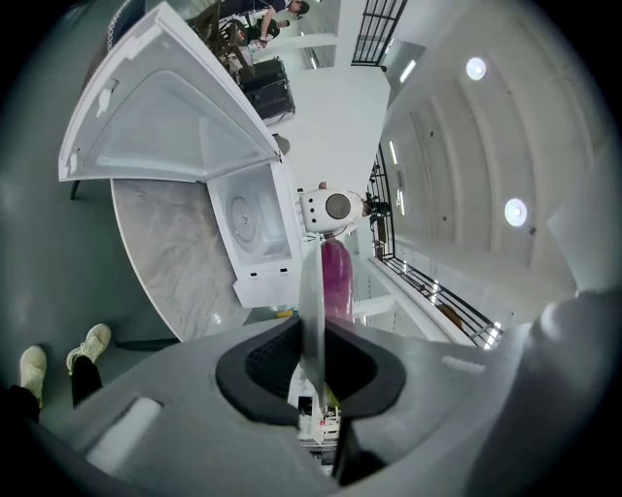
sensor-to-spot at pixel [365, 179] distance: 296.5 centimetres
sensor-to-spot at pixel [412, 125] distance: 394.1 centimetres
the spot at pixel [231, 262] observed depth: 41.1 centimetres
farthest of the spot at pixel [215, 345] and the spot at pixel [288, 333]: The spot at pixel [288, 333]
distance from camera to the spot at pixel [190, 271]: 27.3 centimetres
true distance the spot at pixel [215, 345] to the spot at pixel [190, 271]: 30.0 centimetres
